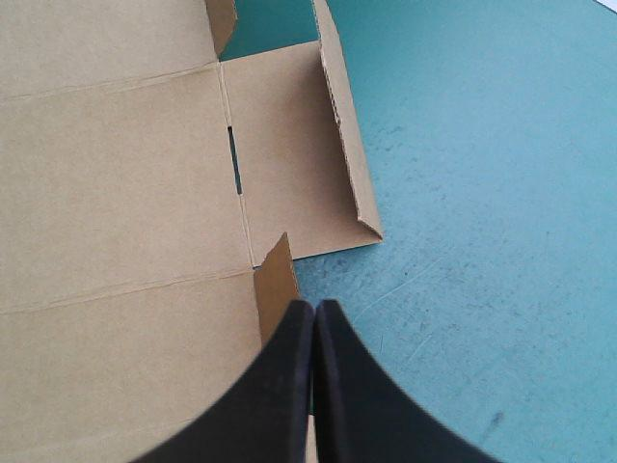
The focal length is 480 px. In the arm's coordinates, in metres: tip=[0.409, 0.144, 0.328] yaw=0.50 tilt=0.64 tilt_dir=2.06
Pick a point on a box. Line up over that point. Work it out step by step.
Box: pixel (117, 164)
Where the gripper would land: (304, 341)
Error right in the picture ≈ -0.156 m
Error up in the picture ≈ 0.138 m
Picture right, in the arm's axes = (cos(yaw), sin(yaw)) = (cos(0.50), sin(0.50)) = (0.878, 0.479)
Picture up, in the arm's axes = (-sin(yaw), cos(yaw)) = (-0.479, 0.878)
Move = error right × picture right + error up × picture up = -0.156 × (0.878, 0.479) + 0.138 × (-0.479, 0.878) = (-0.203, 0.046) m
Target = tip + move = (0.409, 0.144) + (-0.203, 0.046) = (0.206, 0.190) m
Distance to move = √((-0.203)² + 0.046²) = 0.208 m
Lined up to begin with (within 0.02 m)? 0.208 ≥ 0.02, so no
